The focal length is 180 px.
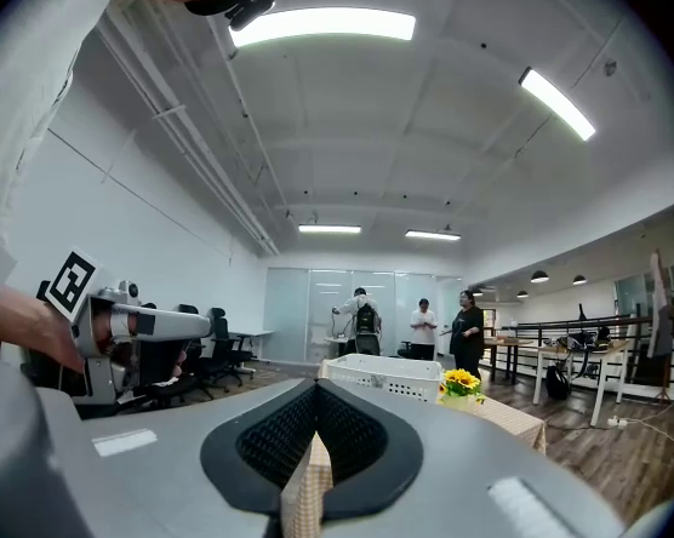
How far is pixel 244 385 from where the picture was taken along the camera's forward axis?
2.145m

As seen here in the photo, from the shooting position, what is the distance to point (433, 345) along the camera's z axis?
301.1 centimetres

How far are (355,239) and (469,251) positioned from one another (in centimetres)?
308.4

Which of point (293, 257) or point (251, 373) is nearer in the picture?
point (251, 373)

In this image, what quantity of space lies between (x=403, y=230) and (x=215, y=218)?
4350mm

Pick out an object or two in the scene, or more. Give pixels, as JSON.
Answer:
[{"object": "basket", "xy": [383, 377]}]

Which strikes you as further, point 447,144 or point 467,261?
point 467,261

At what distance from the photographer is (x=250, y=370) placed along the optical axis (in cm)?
279.0

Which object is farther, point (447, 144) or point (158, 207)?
point (447, 144)

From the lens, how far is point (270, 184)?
333.2 centimetres

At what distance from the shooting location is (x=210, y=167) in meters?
1.751

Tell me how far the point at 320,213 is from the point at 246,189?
1717 mm

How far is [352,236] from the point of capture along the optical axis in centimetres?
473.1

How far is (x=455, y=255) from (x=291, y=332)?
15.582 feet

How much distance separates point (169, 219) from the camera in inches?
66.54

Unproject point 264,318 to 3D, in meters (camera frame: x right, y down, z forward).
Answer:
(-1.735, 1.180, 4.093)

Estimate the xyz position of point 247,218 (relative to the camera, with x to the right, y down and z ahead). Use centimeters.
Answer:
(-151.6, -89.2, 289.8)

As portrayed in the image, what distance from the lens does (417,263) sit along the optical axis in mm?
4580
